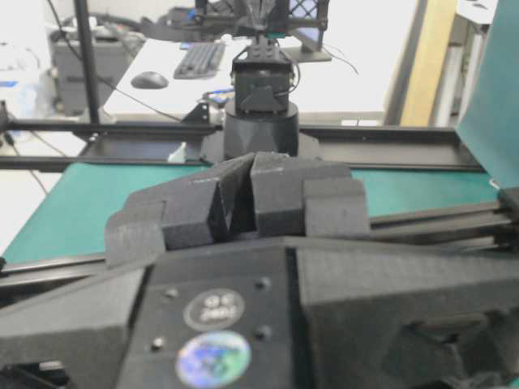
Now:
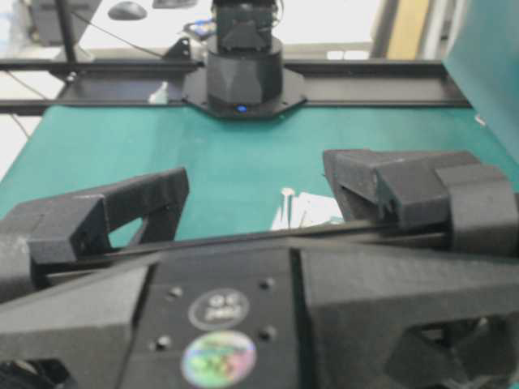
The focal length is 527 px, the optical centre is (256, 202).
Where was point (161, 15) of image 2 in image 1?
[181, 85]
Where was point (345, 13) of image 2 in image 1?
[359, 85]
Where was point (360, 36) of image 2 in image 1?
[373, 106]
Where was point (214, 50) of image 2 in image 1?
[232, 113]
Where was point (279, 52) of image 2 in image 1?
[295, 115]
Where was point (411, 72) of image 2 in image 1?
[424, 139]
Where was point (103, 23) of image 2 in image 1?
[127, 89]
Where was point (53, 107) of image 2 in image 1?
[75, 164]
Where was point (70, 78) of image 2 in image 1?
[92, 138]
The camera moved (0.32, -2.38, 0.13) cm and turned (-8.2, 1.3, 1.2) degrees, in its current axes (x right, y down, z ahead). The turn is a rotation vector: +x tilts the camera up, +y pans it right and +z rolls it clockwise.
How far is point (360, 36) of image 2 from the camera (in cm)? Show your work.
Match in image 1: (373, 106)
Lens distortion: small
Without the rotation = (373, 106) rotated by (8.2, -1.3, -1.2) degrees = (362, 24)
Disparity in y = 24 - 36 = -12 px
Pixels from centre = 24 - 202 = -178 px
Depth = (focal length * move down - pixels from centre * move ahead) / disparity = (527 * (-2.38) - (-178) * 0.13) / (-12) = (-1254.26 - (-23.14)) / (-12) = -1231.12 / (-12) = 102.6 cm
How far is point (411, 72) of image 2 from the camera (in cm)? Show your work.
Match in image 1: (424, 139)
Lens distortion: small
Without the rotation = (424, 139) rotated by (8.2, -1.3, -1.2) degrees = (413, 58)
Disparity in y = 58 - 72 = -14 px
Pixels from centre = 58 - 202 = -144 px
Depth = (focal length * move down - pixels from centre * move ahead) / disparity = (527 * (-2.38) - (-144) * 0.13) / (-14) = (-1254.26 - (-18.72)) / (-14) = -1235.54 / (-14) = 88.3 cm
